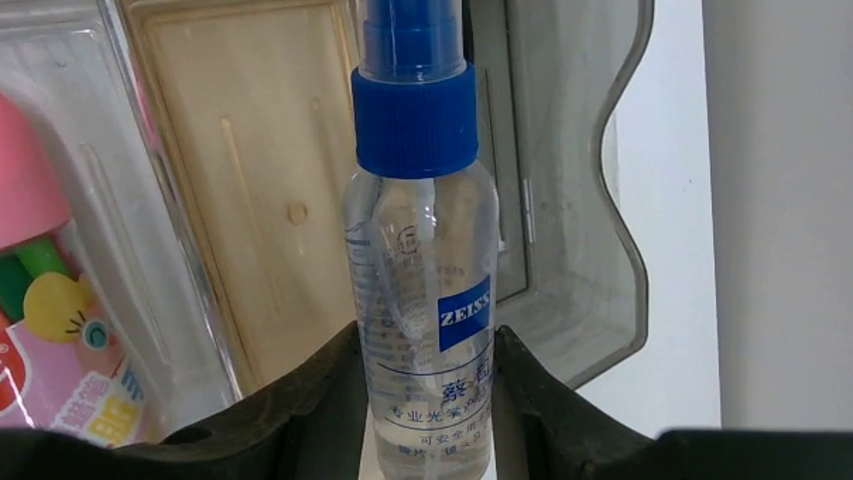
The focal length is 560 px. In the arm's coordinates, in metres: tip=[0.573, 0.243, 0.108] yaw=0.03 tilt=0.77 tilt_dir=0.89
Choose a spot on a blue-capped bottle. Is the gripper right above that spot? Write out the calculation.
Blue-capped bottle: pixel (421, 204)
Going straight down, the gripper lands at: (323, 256)
Gap right in the picture ≈ -0.021 m, after correcting for the viewing angle (in raw pixels, the point is right of the landing spot)
Gap up in the picture ≈ 0.045 m
Picture right, in the arm's axes = (cos(yaw), sin(yaw)) = (cos(0.03), sin(0.03)) = (1.000, 0.030)
Picture up, in the arm's axes = (-sin(yaw), cos(yaw)) = (-0.030, 1.000)
Move = gap right × picture right + gap up × picture up = -0.021 × (1.000, 0.030) + 0.045 × (-0.030, 1.000) = (-0.022, 0.044) m
Target = tip + move = (0.573, 0.243) + (-0.022, 0.044) = (0.551, 0.287) m
Length of the move = √((-0.022)² + 0.044²) = 0.049 m
Lined up (within 0.02 m)? 0.049 ≥ 0.02, so no
